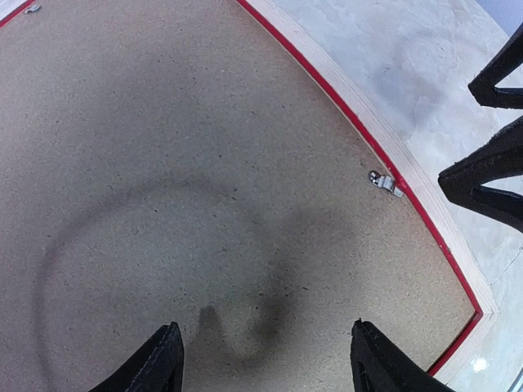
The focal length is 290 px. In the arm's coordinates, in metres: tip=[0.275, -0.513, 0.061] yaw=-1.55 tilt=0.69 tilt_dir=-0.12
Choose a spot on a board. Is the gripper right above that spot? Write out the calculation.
Board: pixel (204, 147)
Where the gripper would land: (256, 320)
Error right in the picture ≈ -0.026 m
Error up in the picture ≈ 0.087 m
Picture right, in the arm's axes = (cos(yaw), sin(yaw)) = (cos(-1.55), sin(-1.55)) = (0.021, -1.000)
Picture up, in the arm's axes = (-sin(yaw), cos(yaw)) = (1.000, 0.021)
Move = error right · picture right + error up · picture up = -0.026 · (0.021, -1.000) + 0.087 · (1.000, 0.021) = (0.086, 0.028) m
Goal = tip + move = (0.275, -0.513) + (0.086, 0.028) = (0.361, -0.485) m
Length of the move = √(0.086² + 0.028²) = 0.090 m
Lined up (within 0.02 m)? 0.090 ≥ 0.02, so no
